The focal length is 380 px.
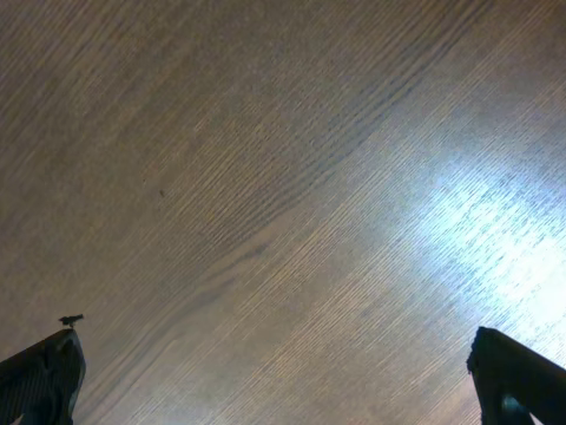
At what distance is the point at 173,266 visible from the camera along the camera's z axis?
0.288m

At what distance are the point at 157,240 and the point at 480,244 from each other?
0.253 meters

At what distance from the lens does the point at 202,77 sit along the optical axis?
0.259m

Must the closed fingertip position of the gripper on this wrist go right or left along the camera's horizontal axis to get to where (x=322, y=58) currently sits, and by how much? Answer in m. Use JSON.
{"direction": "right", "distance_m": 0.031}

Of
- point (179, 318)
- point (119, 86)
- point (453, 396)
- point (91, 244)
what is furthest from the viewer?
point (453, 396)

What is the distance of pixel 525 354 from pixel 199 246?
237 millimetres

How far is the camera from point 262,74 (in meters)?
0.263

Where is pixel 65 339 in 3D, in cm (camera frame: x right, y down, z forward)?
(-5.2, 3.0, 8.8)

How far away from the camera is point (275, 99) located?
10.55 inches

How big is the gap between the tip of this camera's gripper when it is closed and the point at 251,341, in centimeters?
22.7

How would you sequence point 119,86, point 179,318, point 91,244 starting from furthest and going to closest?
1. point 179,318
2. point 91,244
3. point 119,86

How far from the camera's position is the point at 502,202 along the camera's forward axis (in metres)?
0.305

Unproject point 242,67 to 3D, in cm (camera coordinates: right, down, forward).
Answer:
(-2.8, -9.9, 26.1)

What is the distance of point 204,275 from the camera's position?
292mm

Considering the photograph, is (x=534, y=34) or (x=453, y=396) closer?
(x=534, y=34)

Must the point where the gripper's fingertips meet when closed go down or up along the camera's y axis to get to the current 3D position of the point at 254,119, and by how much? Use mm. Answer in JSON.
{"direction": "up", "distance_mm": 100}

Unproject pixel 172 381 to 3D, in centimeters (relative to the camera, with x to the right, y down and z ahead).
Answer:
(-9.1, 13.9, 31.1)

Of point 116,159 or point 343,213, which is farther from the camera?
point 343,213

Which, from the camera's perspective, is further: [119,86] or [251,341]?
[251,341]

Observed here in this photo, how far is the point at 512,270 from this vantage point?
32.0 cm

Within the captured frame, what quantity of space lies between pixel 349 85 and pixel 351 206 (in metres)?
0.087

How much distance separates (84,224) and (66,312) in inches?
2.85

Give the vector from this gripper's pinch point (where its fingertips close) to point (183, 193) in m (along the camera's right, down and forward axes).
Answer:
(-0.069, -0.049, 0.181)

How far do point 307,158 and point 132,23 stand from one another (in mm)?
149

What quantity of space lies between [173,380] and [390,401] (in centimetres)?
18.8

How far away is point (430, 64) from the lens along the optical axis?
274 millimetres

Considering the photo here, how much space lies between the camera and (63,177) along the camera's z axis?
26.4 cm
